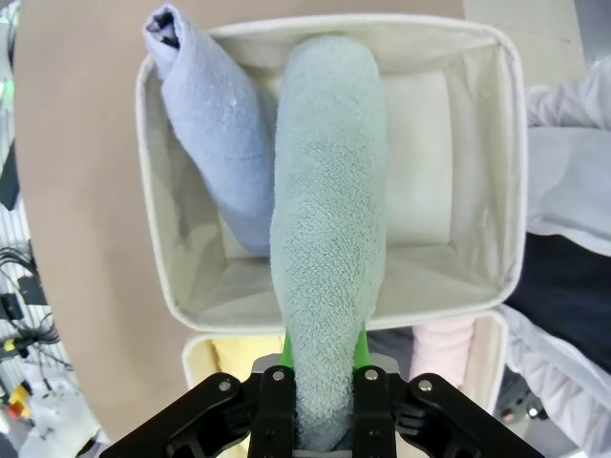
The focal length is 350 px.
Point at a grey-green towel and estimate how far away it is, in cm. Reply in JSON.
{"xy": [329, 239], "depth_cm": 12.5}
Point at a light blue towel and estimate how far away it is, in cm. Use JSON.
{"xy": [215, 133], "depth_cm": 21.5}
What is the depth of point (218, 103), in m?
0.197
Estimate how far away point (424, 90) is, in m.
0.327
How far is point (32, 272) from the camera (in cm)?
53.1
